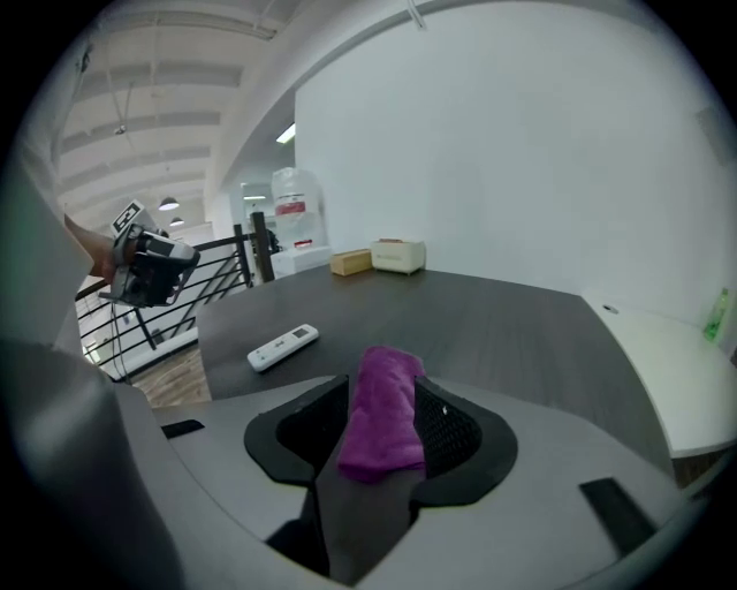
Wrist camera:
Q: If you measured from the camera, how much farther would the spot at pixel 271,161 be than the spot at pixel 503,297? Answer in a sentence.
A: The spot at pixel 271,161 is farther by 259.6 cm.
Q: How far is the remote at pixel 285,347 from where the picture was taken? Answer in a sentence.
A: It's about 27.6 cm away.
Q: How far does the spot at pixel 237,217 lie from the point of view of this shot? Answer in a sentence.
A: The spot at pixel 237,217 sits about 343.2 cm away.
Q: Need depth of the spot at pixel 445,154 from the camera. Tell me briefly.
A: Somewhere near 54.6 cm.
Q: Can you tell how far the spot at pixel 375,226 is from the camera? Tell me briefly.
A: Looks like 84.6 cm.
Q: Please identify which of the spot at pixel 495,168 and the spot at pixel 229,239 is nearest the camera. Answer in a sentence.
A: The spot at pixel 495,168 is nearer the lens.
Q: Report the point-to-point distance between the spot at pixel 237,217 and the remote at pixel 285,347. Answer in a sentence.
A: It comes to 493.6 cm.
